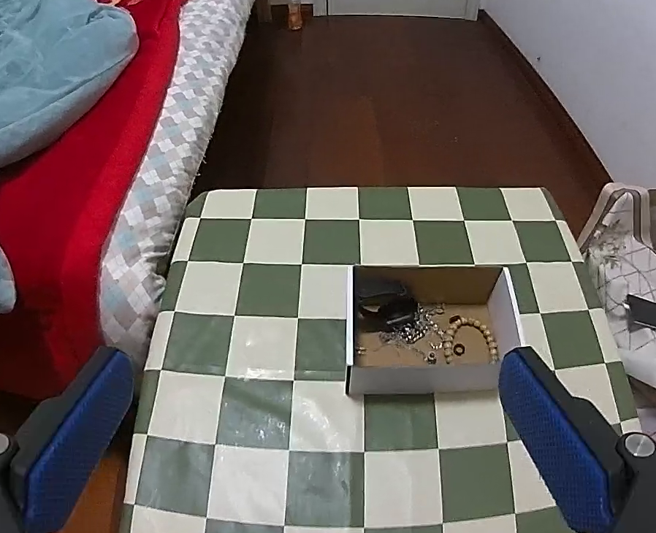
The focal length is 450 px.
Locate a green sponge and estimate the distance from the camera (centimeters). This photo doesn't show any green sponge.
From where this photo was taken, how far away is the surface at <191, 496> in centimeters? 38.2 cm
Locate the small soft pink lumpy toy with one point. I can't find the small soft pink lumpy toy in this picture.
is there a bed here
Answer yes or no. yes
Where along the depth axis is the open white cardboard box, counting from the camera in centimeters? 41.9 cm
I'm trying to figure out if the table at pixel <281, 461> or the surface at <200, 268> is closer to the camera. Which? the table at pixel <281, 461>
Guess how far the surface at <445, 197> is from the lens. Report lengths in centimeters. 63.5 cm
